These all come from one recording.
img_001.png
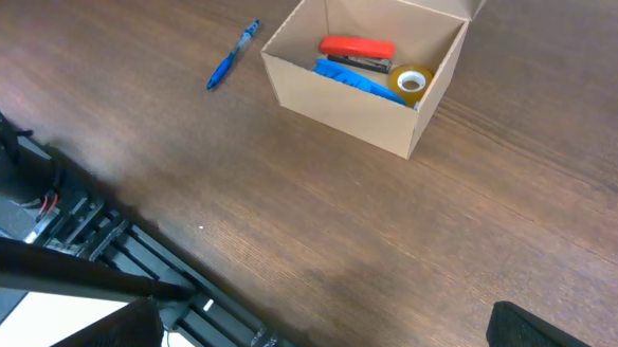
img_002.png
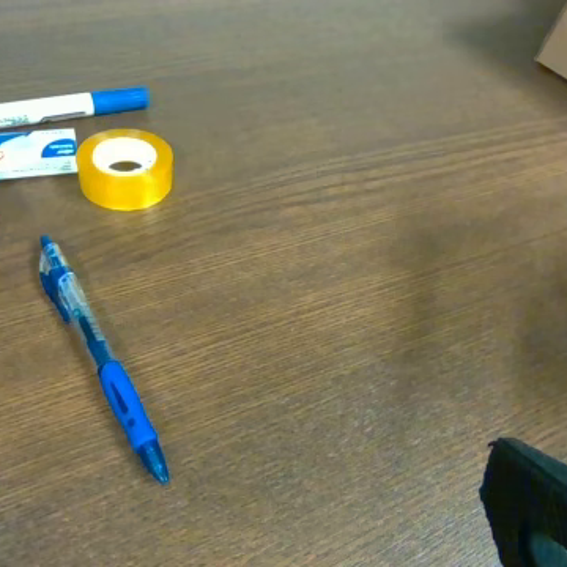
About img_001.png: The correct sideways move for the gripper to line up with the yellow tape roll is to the right.
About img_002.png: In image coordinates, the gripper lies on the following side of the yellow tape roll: right.
